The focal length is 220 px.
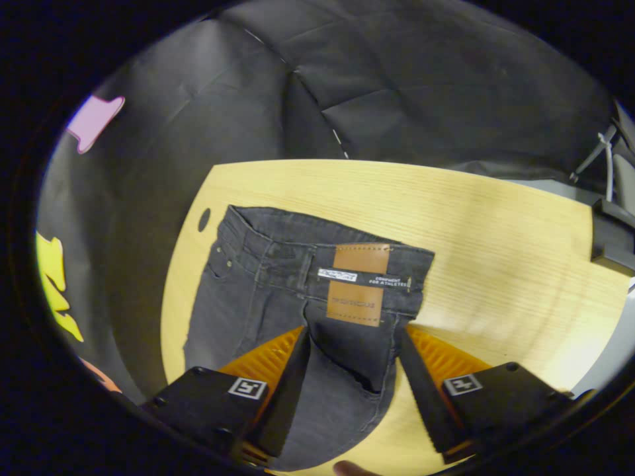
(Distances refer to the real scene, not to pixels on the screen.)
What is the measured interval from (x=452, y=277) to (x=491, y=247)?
42mm

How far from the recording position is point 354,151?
840 millimetres

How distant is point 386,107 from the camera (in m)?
0.603

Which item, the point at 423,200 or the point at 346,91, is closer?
the point at 423,200

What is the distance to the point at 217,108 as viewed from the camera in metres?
0.433

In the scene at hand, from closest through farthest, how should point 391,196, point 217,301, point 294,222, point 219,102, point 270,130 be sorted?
point 391,196, point 294,222, point 217,301, point 219,102, point 270,130

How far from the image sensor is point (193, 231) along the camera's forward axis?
42.5cm

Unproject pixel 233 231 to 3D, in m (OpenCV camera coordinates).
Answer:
(-0.119, -0.010, 0.287)

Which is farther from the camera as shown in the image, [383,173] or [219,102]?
[219,102]

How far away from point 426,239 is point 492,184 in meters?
0.085

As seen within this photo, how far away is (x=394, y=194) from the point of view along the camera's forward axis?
18.2 cm

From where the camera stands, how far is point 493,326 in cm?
10.2

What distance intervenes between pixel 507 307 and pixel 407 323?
0.260 feet

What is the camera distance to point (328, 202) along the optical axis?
0.727 feet

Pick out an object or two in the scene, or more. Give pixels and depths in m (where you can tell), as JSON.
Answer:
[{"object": "jeans", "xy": [348, 357], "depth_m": 0.148}, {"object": "black box", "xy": [613, 238]}, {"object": "waist", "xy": [323, 254], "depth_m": 0.191}]

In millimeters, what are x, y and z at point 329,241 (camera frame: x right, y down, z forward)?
(11, 4, 195)

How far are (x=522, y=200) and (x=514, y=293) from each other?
8.8cm

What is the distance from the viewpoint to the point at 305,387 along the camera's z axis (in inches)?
6.10
